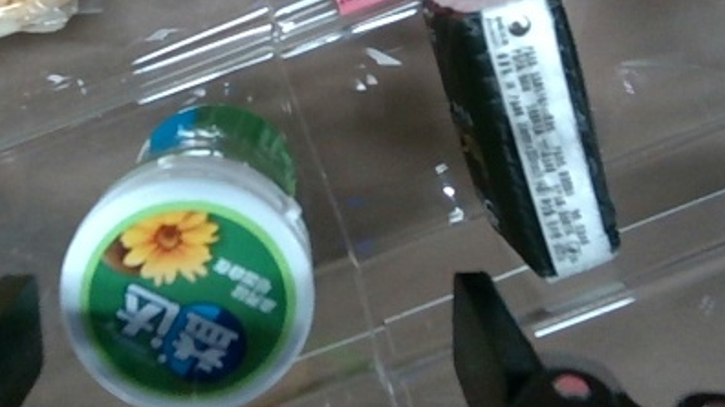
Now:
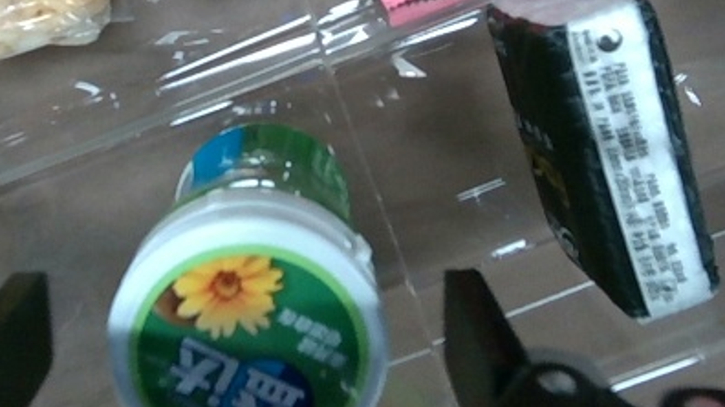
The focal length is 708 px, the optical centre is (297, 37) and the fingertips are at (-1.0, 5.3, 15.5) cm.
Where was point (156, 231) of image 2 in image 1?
[108, 192]
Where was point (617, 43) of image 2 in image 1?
[526, 28]
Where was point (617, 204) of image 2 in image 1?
[528, 174]
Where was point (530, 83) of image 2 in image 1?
[454, 66]
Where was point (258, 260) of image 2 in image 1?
[196, 215]
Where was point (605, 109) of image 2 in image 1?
[516, 87]
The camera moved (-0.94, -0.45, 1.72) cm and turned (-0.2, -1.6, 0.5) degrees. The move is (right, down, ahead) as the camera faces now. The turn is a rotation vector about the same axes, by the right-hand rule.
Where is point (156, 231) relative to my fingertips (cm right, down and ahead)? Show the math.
Same point in image 1: (108, 192)
Lens distortion: small
Corrected for the turn = (108, 192) rotated by (0.2, 1.6, -0.5) degrees = (130, 190)
Shift in y = 190 - 231 = -41 px
Pixels from centre = 190 - 37 = 153 px
Depth = (focal length * move down - pixels from centre * move ahead) / shift = (708 * (-0.45) - 153 * 1.72) / (-41) = (-318.6 - 263.16) / (-41) = -581.76 / (-41) = 14.2 cm
Right of the camera = (x - centre x) * depth / focal length = (156 - 297) * 14.2 / 708 = -2.8 cm
Down from the camera = (y - centre y) * depth / focal length = (231 - 37) * 14.2 / 708 = 3.9 cm
From the fingertips = (right, down, depth) - fingertips = (-2.8, 3.9, 14.2) - (-1.0, 5.3, 15.5) = (-1.8, -1.4, -1.3) cm
Between the fingers? maybe
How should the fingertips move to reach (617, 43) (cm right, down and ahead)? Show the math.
Same point in image 1: (526, 28)
Lens distortion: small
Corrected for the turn = (526, 28) rotated by (0.2, 1.6, -0.5) degrees = (548, 23)
Shift in x = 548 - 617 = -69 px
Pixels from centre = 548 - 297 = 251 px
Depth = (focal length * move right - pixels from centre * move ahead) / shift = (708 * (-0.94) - 251 * 1.72) / (-69) = (-665.52 - 431.72) / (-69) = -1097.24 / (-69) = 15.9 cm
Right of the camera = (x - centre x) * depth / focal length = (617 - 297) * 15.9 / 708 = 7.2 cm
Down from the camera = (y - centre y) * depth / focal length = (43 - 37) * 15.9 / 708 = 0.1 cm
From the fingertips = (right, down, depth) - fingertips = (7.2, 0.1, 15.9) - (-1.0, 5.3, 15.5) = (8.2, -5.2, 0.4) cm
Between the fingers? no
